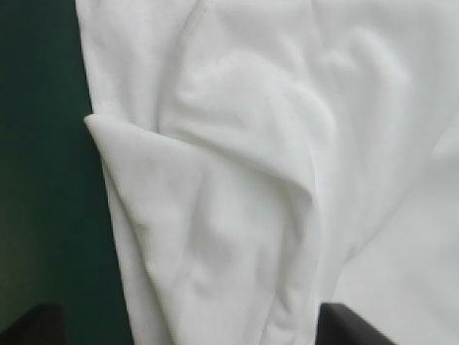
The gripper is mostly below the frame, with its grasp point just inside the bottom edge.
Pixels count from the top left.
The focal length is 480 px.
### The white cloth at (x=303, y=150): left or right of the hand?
Right.

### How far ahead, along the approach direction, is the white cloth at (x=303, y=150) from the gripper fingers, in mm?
150 mm.

